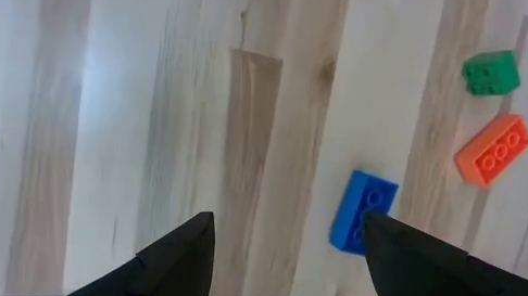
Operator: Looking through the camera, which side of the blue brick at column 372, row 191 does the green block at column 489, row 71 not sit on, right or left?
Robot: left
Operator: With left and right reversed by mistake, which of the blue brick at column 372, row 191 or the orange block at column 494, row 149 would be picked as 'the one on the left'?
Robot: the orange block
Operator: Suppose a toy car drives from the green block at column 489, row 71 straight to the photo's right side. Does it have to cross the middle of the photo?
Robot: no
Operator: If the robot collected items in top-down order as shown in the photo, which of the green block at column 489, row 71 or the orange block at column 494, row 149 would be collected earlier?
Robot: the green block
